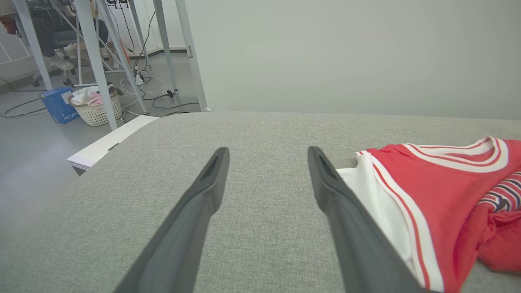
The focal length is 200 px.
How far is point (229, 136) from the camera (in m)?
0.34
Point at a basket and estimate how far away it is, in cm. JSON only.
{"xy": [91, 112], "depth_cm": 110.4}
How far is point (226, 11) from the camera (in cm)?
52.8
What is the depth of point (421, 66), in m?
0.51
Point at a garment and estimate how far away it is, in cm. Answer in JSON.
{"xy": [436, 191], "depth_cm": 20.1}
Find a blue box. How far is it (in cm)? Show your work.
Location: (55, 98)
Edge pixels: (54, 89), (66, 123)
Size in pixels = √((66 − 54)² + (123 − 89)²) = 36 px
Real size ≈ 21.3 cm
Depth = focal length × real size ÷ size in pixels = 200 × 21.3 ÷ 36 = 118.3 cm
